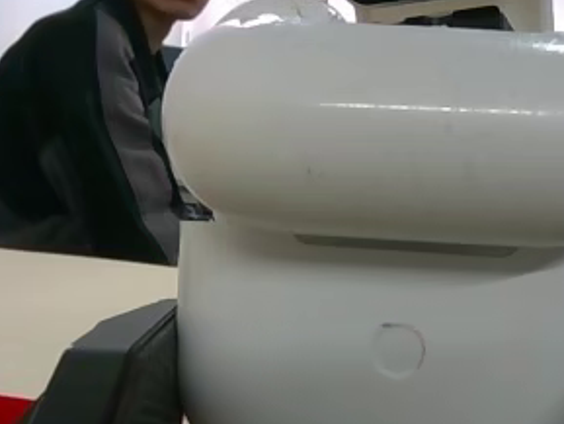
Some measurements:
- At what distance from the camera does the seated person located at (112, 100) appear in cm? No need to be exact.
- approx. 111 centimetres
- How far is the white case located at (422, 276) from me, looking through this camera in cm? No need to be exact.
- approx. 8 centimetres
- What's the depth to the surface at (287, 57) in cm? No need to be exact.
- approx. 8 centimetres
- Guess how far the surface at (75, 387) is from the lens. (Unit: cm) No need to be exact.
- approx. 7 centimetres
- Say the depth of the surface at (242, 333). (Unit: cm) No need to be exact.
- approx. 9 centimetres
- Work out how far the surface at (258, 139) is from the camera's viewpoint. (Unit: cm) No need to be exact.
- approx. 8 centimetres
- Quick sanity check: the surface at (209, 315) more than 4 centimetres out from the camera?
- yes
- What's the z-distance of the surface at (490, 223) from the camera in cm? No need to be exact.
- approx. 7 centimetres
